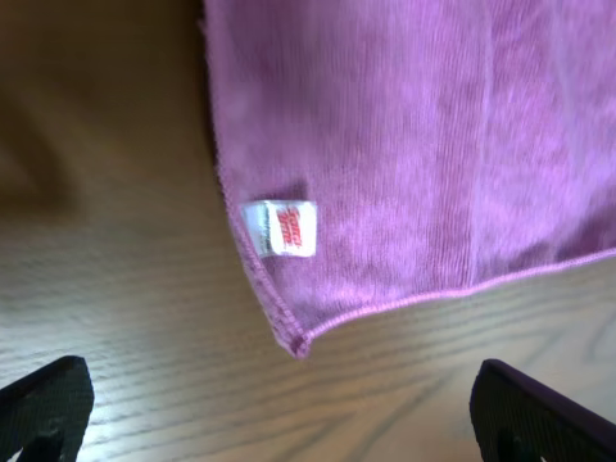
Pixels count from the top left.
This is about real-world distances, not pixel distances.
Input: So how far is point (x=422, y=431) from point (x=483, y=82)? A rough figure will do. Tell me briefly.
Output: Looks like 19 centimetres.
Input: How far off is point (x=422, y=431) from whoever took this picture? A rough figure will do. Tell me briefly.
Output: Somewhere near 25 centimetres.
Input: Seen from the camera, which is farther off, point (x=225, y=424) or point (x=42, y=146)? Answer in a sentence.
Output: Point (x=225, y=424) lies farther out.
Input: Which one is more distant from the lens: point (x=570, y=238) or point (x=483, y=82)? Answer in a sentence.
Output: That's point (x=570, y=238).
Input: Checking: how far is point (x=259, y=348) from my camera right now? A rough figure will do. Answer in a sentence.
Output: That's 17 centimetres.
